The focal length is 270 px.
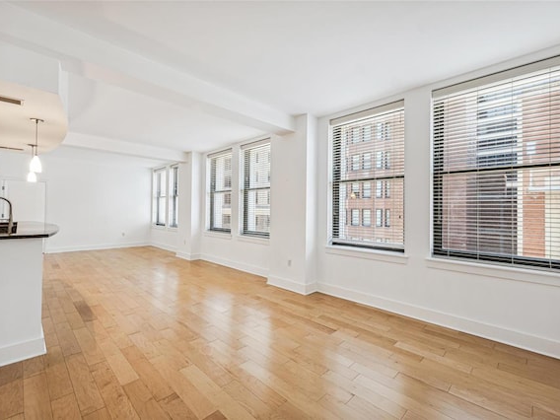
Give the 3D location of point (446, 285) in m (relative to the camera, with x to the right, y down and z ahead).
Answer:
(1.82, 0.83, 2.98)

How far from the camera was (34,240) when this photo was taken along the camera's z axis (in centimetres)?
230

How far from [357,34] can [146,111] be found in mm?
3157

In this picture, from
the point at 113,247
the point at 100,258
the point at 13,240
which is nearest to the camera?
the point at 13,240

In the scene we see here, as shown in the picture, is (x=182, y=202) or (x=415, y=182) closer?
(x=415, y=182)

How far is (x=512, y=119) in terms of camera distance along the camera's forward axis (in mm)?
2657

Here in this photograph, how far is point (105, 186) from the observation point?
8309 mm

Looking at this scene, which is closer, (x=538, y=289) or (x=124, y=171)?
(x=538, y=289)

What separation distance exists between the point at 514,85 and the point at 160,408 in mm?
4035

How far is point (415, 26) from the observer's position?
2114mm

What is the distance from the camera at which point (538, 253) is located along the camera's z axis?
2533 mm

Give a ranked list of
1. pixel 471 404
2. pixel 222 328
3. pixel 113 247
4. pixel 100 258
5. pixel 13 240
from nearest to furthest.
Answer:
pixel 471 404 → pixel 13 240 → pixel 222 328 → pixel 100 258 → pixel 113 247

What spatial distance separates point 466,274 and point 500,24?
7.40 feet

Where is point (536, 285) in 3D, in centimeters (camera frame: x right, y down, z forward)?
(233, 68, 247)

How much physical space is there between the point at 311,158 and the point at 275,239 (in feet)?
4.77

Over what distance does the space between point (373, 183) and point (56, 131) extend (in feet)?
12.8

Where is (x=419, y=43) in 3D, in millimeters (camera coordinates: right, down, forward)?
(1203, -1435, 2342)

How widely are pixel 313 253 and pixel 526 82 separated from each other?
3.10 meters

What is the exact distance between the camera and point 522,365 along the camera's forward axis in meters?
2.25

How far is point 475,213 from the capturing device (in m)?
2.88

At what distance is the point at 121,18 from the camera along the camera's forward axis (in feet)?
6.67

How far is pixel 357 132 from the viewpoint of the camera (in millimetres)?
3882

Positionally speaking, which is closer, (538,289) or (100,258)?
(538,289)
